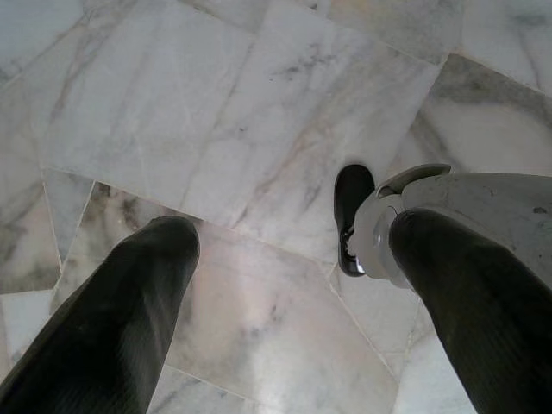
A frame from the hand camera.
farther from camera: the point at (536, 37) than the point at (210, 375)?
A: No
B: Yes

A

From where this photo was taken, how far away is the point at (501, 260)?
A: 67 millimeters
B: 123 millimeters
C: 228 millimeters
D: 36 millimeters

A

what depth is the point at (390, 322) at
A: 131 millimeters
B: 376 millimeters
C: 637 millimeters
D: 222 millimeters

C

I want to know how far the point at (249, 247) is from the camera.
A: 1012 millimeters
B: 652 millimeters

B

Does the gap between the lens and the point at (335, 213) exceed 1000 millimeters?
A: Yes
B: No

B

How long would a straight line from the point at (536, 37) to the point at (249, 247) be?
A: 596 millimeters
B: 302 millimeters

A

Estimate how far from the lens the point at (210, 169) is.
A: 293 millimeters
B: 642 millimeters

B

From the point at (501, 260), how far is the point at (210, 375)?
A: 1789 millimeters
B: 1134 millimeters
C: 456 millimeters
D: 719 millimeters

D

